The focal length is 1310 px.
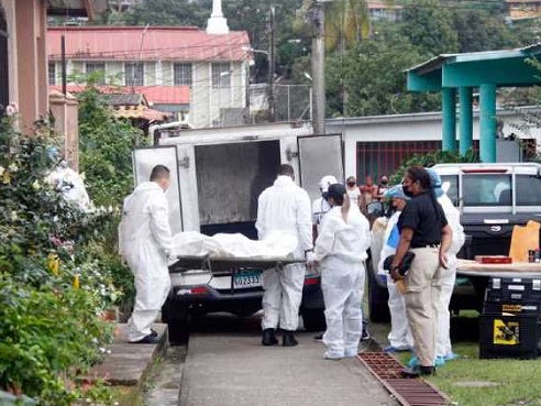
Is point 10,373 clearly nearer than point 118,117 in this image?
Yes

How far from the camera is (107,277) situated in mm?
10777

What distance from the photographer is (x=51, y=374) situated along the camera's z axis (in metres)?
6.80

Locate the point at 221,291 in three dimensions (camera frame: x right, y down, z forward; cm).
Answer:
(-55, 99, 1467)

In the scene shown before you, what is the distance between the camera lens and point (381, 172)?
39.6 m

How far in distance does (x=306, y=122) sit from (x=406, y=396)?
22.5ft

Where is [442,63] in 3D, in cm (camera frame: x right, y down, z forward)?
(314, -255, 2390)

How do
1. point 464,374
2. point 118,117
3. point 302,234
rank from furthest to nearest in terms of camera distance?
1. point 118,117
2. point 302,234
3. point 464,374

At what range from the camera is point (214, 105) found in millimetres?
60904

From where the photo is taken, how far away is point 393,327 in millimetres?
13225

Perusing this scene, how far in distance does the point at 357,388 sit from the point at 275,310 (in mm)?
3371

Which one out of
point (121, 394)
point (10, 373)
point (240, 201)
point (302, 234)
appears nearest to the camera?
point (10, 373)

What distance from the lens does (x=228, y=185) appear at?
687 inches

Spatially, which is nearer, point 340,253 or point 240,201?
point 340,253

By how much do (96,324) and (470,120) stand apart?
20.3 meters

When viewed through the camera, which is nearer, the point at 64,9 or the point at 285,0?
the point at 64,9

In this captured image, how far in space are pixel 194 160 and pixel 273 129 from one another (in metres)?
1.04

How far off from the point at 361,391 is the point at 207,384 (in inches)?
53.0

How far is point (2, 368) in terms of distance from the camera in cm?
645

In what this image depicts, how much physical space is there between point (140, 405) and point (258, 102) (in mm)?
49990

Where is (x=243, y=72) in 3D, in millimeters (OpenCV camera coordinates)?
(-1244, -6041, 60269)

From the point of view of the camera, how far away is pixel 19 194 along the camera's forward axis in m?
9.73

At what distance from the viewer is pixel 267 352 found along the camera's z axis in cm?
1361
